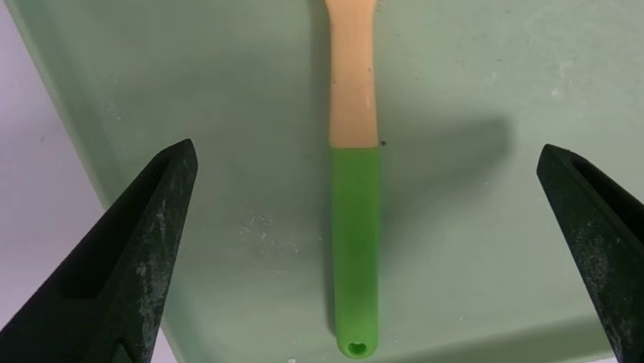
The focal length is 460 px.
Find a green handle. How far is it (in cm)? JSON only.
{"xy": [355, 162], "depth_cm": 13.2}
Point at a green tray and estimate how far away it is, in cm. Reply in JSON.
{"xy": [580, 28], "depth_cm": 13.1}
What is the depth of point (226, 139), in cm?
14.6
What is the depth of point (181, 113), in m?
0.144
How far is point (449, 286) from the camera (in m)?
0.158
